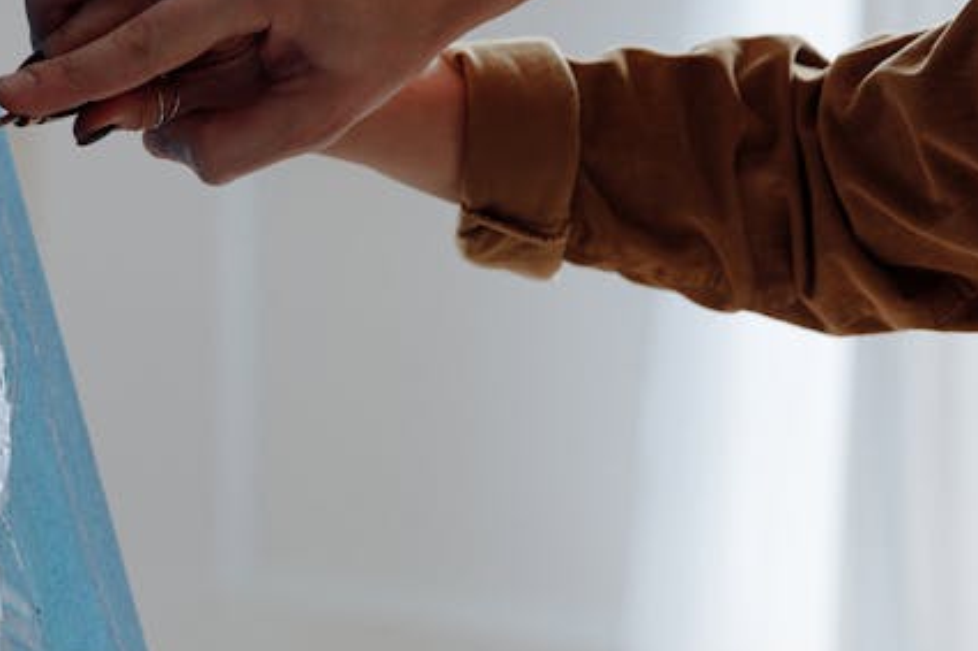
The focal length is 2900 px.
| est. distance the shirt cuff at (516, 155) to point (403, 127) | 1.9 in |
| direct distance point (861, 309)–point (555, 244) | 4.9 in |
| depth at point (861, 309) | 46.2 in |
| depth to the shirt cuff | 46.5 in |
